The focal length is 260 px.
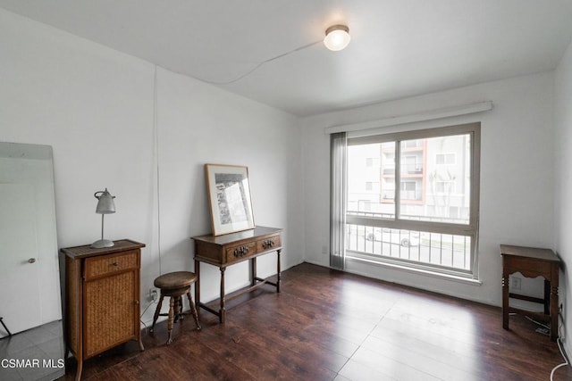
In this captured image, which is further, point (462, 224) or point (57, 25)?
point (462, 224)

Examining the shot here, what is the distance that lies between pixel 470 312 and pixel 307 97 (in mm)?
3145

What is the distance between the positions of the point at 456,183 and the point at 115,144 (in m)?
3.76

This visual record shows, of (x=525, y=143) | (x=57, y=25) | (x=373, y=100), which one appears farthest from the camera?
(x=373, y=100)

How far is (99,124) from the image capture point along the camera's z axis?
215 cm

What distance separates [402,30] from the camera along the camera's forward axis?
6.27 feet

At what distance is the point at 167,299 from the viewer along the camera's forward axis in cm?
259

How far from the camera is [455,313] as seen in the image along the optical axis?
2.74 metres

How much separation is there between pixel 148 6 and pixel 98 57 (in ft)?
2.65

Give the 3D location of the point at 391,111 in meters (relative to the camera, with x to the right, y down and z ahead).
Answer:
(1.46, -1.09, 3.56)

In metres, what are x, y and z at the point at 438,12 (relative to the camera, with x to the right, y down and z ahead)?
(1.01, -1.18, 1.71)

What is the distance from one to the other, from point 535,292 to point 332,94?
312cm

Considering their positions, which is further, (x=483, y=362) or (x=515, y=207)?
(x=515, y=207)

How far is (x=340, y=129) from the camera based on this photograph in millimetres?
3959

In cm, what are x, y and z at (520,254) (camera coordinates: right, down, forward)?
(218, 60, 239)

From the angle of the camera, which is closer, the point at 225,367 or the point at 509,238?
the point at 225,367

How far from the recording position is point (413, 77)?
276 centimetres

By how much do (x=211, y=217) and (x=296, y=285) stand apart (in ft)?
4.93

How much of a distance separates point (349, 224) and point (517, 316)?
2.13 metres

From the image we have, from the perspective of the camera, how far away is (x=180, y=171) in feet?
8.96

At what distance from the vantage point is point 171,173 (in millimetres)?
2645

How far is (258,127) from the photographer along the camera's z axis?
3.66 m

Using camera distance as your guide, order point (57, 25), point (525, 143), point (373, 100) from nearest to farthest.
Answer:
point (57, 25), point (525, 143), point (373, 100)
